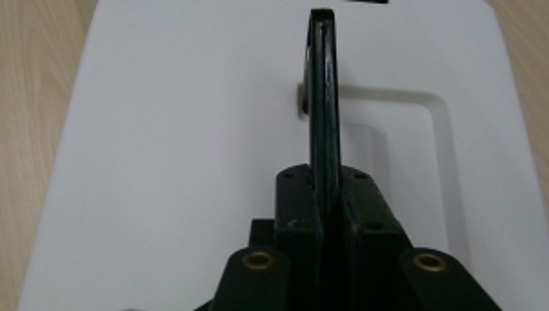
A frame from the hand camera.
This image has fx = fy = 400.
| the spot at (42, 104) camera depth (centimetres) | 28 |
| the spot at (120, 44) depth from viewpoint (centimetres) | 15 |
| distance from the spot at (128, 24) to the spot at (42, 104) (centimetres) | 16 |
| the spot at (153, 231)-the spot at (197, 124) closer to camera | spot at (153, 231) |
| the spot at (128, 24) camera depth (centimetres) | 16 |
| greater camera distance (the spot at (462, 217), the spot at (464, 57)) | spot at (464, 57) |
